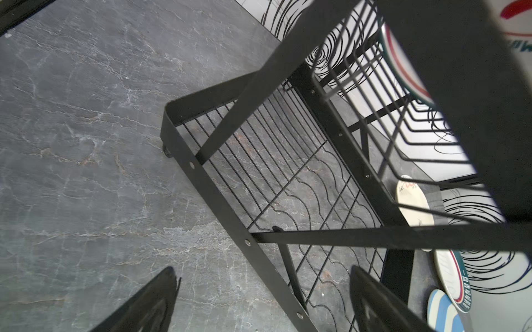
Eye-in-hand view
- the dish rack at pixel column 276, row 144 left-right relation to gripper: right
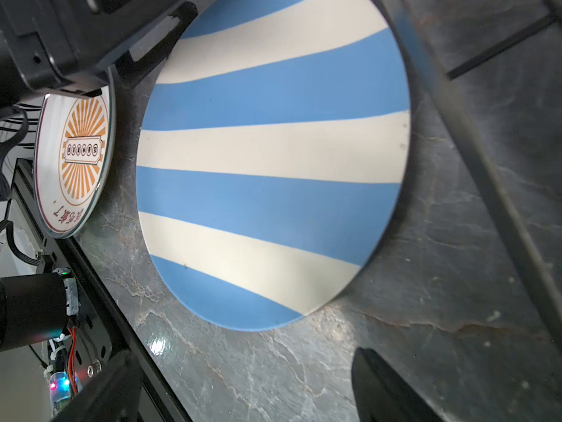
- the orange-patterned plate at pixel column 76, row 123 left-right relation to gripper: left
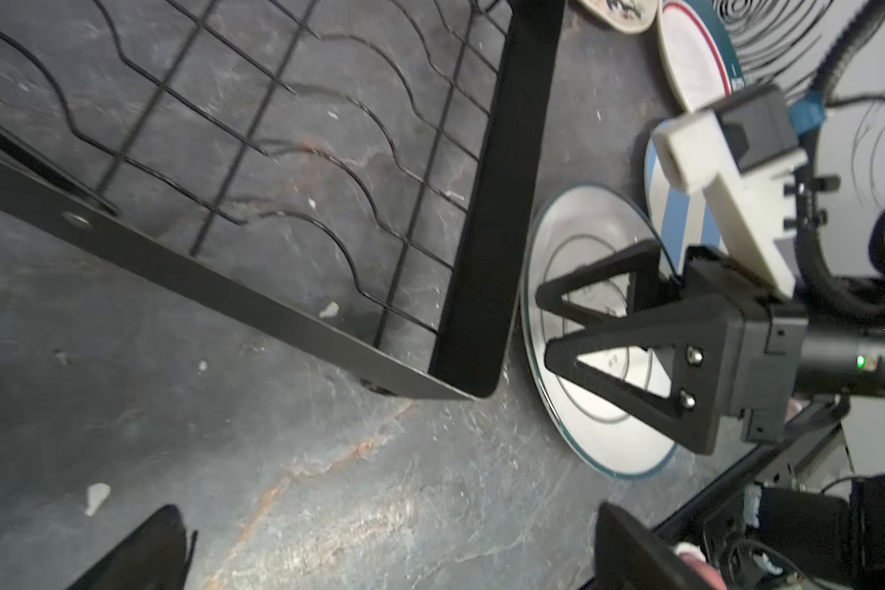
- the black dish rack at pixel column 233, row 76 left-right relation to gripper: left
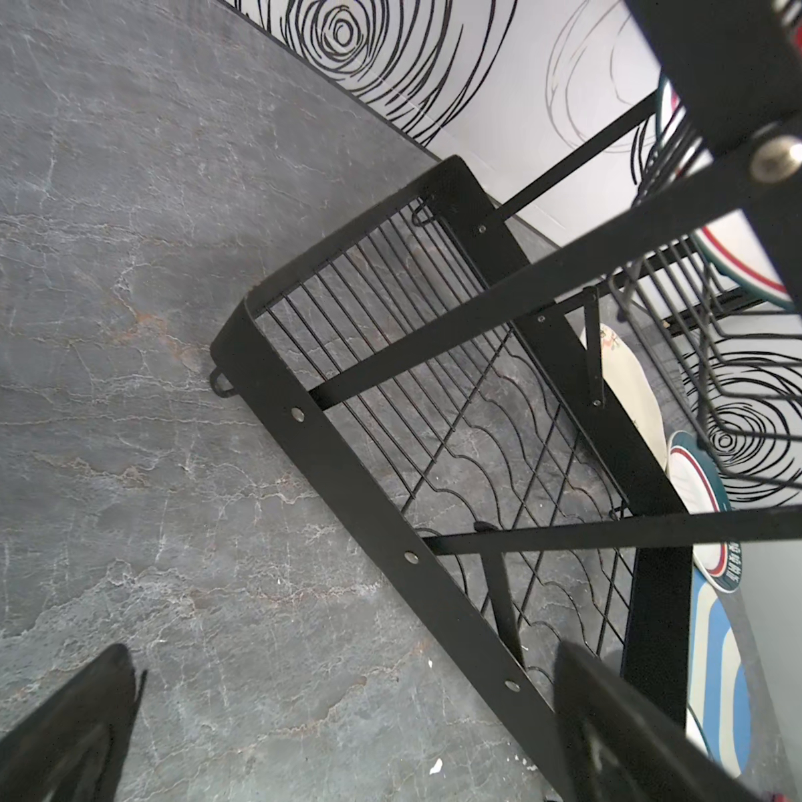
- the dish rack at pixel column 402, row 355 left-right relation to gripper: right
